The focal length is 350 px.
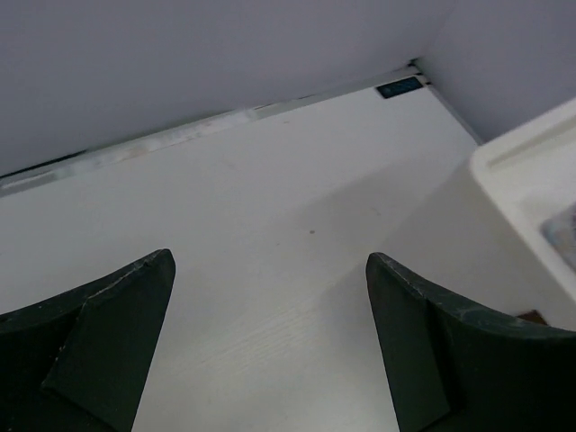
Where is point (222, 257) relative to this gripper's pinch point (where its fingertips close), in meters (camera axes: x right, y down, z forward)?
(-0.072, 0.034, 0.319)

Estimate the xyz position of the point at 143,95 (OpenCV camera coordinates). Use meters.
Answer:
(-0.192, -0.172, 0.489)

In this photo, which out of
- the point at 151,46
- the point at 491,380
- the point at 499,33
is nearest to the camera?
the point at 491,380

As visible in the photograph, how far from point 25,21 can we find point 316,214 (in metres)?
0.40

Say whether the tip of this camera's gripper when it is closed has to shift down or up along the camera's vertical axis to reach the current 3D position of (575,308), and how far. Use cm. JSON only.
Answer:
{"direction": "down", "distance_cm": 4.4}

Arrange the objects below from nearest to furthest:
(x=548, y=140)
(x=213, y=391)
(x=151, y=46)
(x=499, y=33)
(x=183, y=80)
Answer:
(x=548, y=140) → (x=213, y=391) → (x=151, y=46) → (x=183, y=80) → (x=499, y=33)

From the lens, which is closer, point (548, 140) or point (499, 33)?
point (548, 140)

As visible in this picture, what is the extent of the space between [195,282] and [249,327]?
8.9 cm

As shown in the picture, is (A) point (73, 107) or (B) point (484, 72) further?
(B) point (484, 72)

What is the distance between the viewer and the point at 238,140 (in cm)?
56.2

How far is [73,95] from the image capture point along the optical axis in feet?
1.43

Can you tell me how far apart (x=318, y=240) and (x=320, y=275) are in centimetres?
5.2

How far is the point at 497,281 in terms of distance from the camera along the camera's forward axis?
0.29 metres

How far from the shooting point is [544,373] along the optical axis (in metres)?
0.05

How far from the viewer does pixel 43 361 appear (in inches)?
2.77

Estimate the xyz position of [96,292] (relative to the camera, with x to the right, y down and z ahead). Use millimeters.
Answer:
(-51, 20, 97)

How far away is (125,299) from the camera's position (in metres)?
0.11

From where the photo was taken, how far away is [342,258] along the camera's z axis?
1.634 feet

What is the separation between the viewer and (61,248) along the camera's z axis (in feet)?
1.44

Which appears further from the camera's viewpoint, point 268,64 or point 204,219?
point 268,64

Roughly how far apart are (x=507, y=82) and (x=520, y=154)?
1.375 ft

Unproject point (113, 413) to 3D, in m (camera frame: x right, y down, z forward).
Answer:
(-0.047, 0.055, 0.099)

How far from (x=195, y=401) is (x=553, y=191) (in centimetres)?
40.5

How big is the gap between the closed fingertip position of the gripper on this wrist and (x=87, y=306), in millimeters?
76

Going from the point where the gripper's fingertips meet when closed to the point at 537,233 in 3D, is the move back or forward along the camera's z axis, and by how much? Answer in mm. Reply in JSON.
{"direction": "forward", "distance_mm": 108}

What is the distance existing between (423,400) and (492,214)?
0.23 m

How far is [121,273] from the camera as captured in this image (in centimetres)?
11.4
